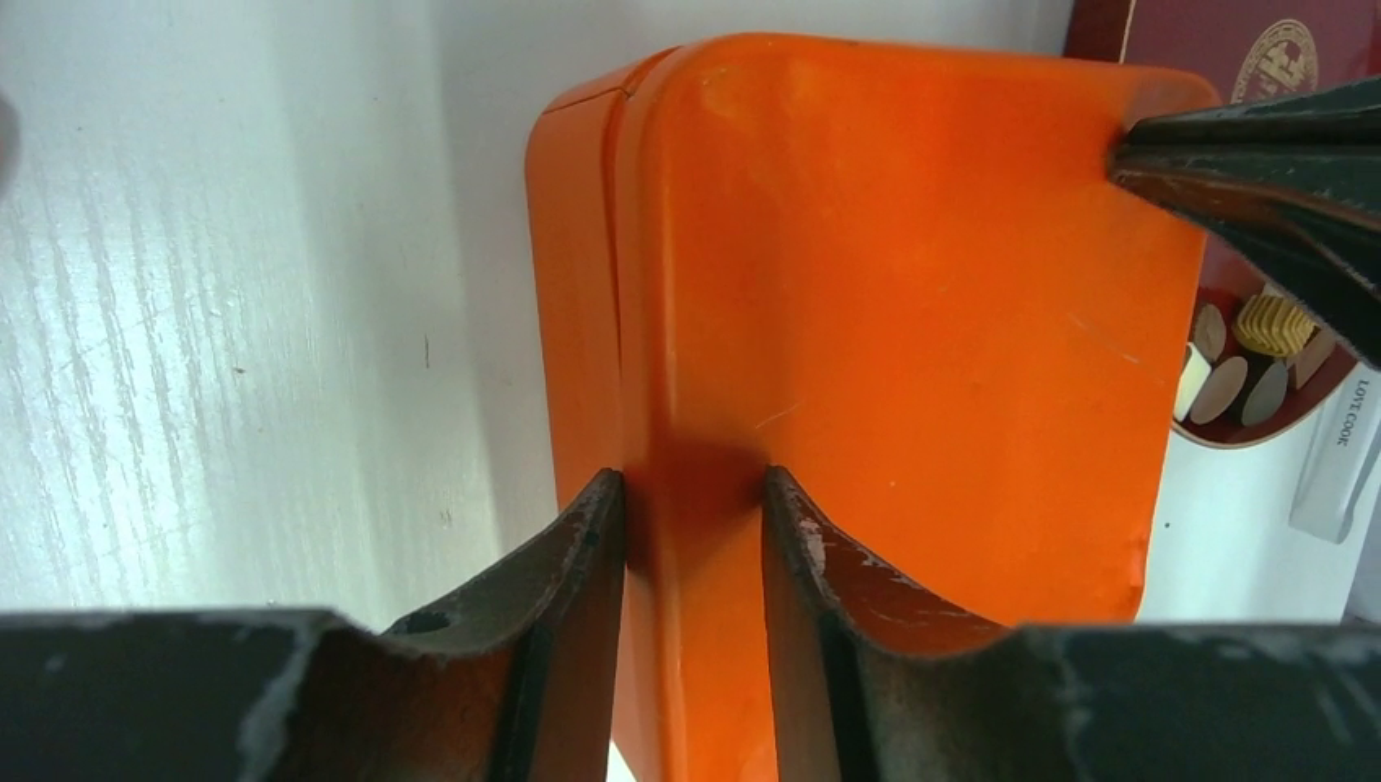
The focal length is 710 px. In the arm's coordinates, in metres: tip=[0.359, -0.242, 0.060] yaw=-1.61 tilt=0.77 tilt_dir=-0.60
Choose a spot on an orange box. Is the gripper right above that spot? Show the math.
Orange box: at (865, 297)
Going straight down, the gripper lands at: (692, 481)
Error right in the image ~ 0.033 m
Error up in the image ~ 0.038 m
Image right, in the arm's axes = (cos(yaw), sin(yaw)) = (cos(-1.61), sin(-1.61)) = (-0.039, -0.999)
Image up, in the arm's axes = (-sin(yaw), cos(yaw)) = (0.999, -0.039)
Move = error right * image right + error up * image up = 0.033 * (-0.039, -0.999) + 0.038 * (0.999, -0.039) = (0.037, -0.034) m
Target = tip + move = (0.359, -0.242) + (0.037, -0.034) = (0.396, -0.276) m
Length of the move = sqrt(0.037**2 + (-0.034)**2) = 0.050 m
Lined up (within 0.02 m)? 0.050 >= 0.02, so no
